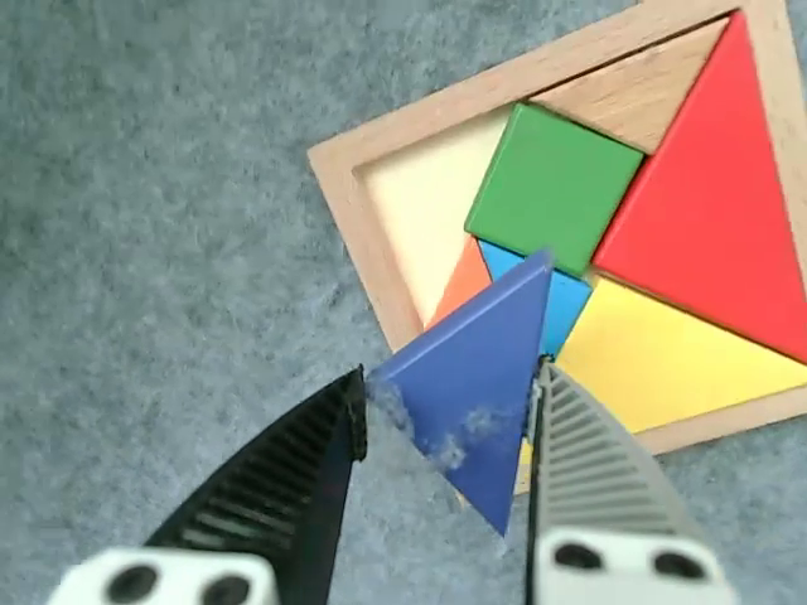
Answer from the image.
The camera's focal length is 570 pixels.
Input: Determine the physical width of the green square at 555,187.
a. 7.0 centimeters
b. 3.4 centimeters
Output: b.
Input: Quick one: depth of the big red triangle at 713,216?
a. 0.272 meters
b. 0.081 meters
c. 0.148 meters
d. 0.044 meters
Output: c.
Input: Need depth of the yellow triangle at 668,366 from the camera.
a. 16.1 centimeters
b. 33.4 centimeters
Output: a.
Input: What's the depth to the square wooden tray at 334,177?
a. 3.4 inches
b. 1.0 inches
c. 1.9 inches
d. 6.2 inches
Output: d.
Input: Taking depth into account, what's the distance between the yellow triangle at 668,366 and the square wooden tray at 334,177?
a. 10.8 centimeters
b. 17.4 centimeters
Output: a.
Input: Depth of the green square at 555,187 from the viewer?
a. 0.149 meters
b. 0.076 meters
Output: a.
